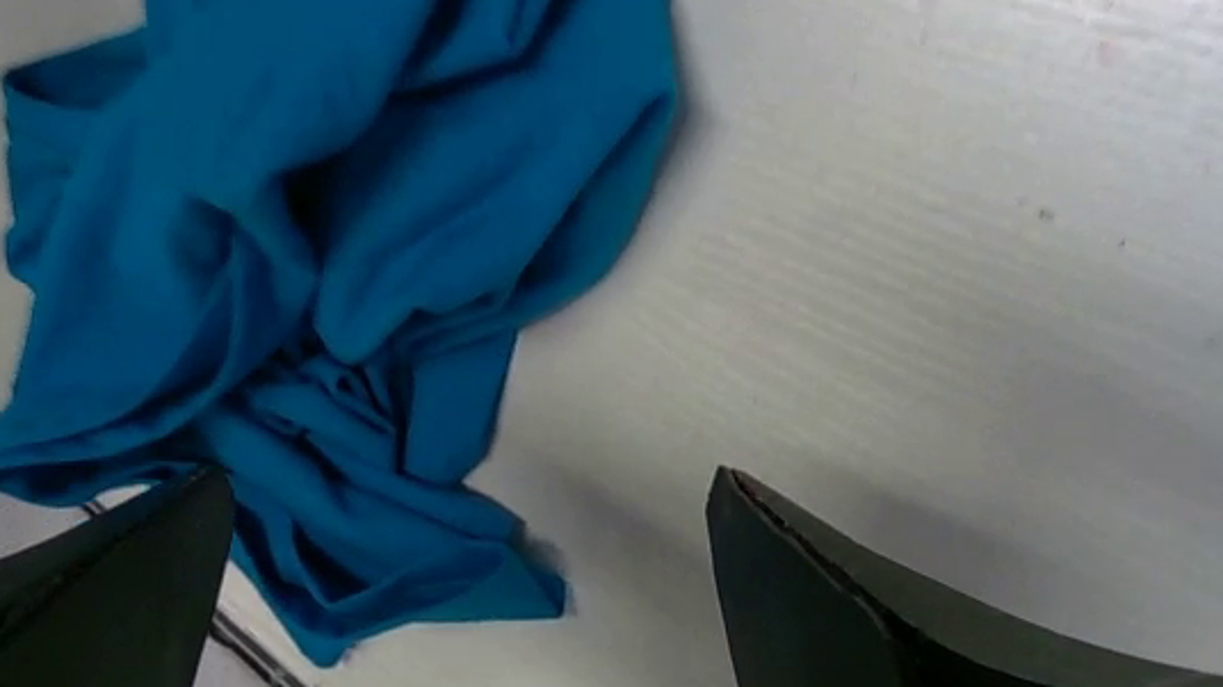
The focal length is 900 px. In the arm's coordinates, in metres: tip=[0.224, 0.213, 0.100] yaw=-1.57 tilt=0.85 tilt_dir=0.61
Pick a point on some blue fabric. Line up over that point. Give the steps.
Blue fabric: at (245, 288)
Where the gripper would land: (680, 389)
Offset right in the picture ≈ -0.092 m
Offset up in the picture ≈ 0.024 m
Picture right, in the arm's axes = (cos(yaw), sin(yaw)) = (cos(-1.57), sin(-1.57)) = (0.001, -1.000)
Picture up, in the arm's axes = (-sin(yaw), cos(yaw)) = (1.000, 0.001)
Move = offset right · picture right + offset up · picture up = -0.092 · (0.001, -1.000) + 0.024 · (1.000, 0.001) = (0.024, 0.092) m
Target = tip + move = (0.224, 0.213) + (0.024, 0.092) = (0.248, 0.305) m
Distance to move = √(0.024² + 0.092²) = 0.095 m
Lined up to begin with (within 0.02 m)? 0.095 ≥ 0.02, so no
